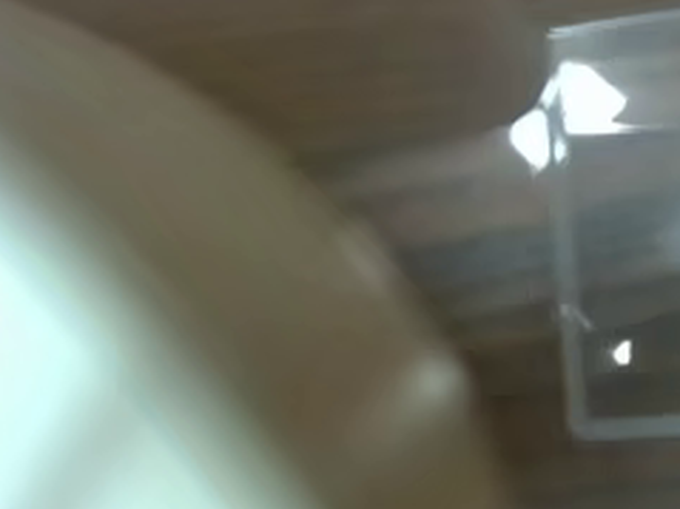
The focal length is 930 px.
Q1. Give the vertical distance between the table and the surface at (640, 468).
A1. Its height is 0.0 in.

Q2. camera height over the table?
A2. The camera is at 6.9 in.

